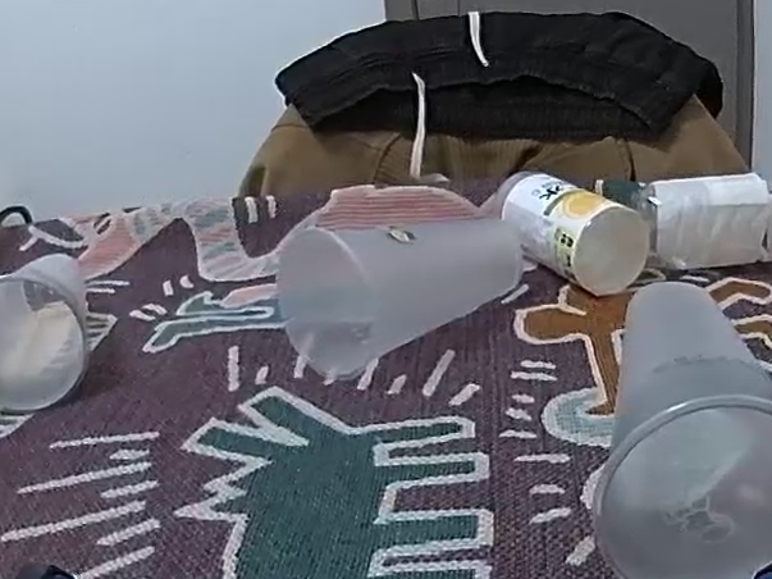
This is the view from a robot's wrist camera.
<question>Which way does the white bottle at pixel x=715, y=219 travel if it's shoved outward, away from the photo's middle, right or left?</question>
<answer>Right.</answer>
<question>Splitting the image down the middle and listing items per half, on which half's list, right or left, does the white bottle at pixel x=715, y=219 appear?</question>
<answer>Right.</answer>
